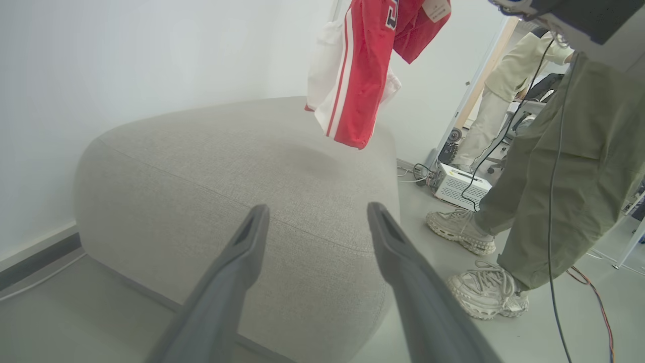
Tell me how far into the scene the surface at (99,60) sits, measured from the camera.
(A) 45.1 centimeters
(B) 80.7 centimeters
(A)

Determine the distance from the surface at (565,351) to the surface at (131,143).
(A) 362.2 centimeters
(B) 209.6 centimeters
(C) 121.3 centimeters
(C)

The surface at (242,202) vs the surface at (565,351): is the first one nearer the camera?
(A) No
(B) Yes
(B)

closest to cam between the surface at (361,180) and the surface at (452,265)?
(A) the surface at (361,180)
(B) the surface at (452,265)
(A)

